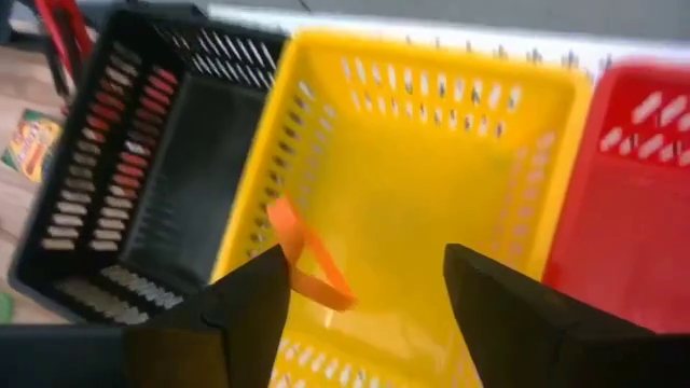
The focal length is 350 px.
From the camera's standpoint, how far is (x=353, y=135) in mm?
188

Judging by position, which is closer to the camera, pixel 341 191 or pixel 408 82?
pixel 408 82

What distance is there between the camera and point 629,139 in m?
0.141

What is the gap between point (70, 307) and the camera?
161mm

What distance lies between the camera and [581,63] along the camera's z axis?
163mm

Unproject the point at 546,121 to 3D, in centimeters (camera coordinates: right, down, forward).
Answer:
(7.8, -2.9, 13.2)

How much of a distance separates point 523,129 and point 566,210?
4.8cm

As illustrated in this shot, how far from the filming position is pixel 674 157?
14.3 centimetres

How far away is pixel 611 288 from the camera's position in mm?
152

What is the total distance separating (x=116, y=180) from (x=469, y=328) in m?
0.204

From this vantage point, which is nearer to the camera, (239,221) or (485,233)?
(239,221)

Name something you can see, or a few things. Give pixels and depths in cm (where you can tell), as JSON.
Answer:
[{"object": "black bin", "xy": [98, 162], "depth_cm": 19.1}, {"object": "red bin", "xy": [636, 205], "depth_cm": 15.3}, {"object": "orange rubber band", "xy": [307, 259]}, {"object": "yellow bin", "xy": [539, 128], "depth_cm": 13.8}]

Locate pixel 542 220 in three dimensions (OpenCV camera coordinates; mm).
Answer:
(66, 8, 114)

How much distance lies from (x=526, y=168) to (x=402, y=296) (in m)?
0.082

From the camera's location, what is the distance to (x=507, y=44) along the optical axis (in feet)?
0.568

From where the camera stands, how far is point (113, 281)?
7.67 inches

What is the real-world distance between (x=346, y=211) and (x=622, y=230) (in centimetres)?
12.7

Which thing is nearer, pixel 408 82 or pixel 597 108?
pixel 597 108
